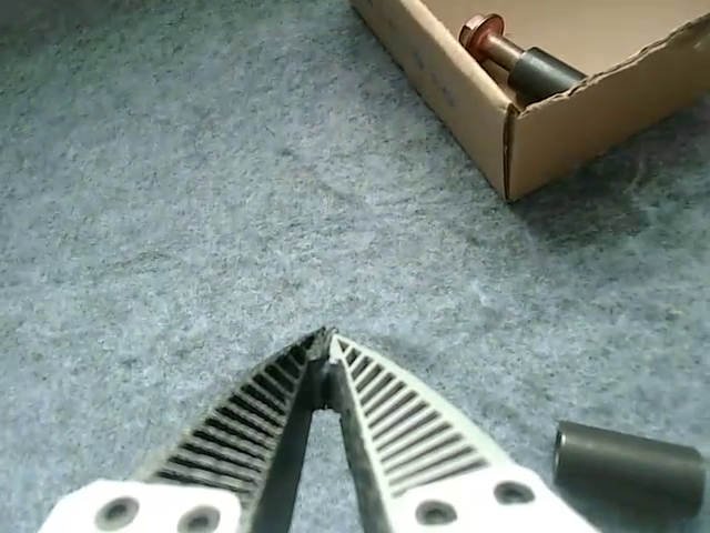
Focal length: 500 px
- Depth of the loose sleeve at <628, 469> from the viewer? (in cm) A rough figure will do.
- ~13 cm
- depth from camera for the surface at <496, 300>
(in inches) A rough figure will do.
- ~7 in
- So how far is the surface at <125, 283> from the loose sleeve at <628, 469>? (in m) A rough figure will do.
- ~0.20 m
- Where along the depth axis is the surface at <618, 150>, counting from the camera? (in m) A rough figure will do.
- ~0.19 m
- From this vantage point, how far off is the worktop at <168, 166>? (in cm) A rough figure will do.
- ~25 cm
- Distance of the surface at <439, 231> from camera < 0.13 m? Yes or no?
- No
